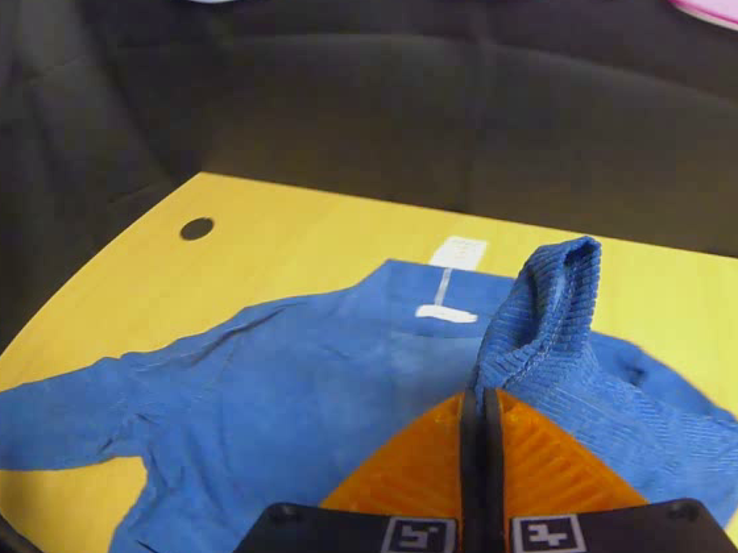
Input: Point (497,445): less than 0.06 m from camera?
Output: no
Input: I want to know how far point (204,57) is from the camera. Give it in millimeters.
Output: 503 mm
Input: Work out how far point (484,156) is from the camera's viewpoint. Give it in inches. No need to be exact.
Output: 18 in
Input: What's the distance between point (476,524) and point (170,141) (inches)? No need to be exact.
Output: 32 in
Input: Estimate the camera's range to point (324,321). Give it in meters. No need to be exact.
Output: 0.42 m
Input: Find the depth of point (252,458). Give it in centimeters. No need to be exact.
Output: 31 cm
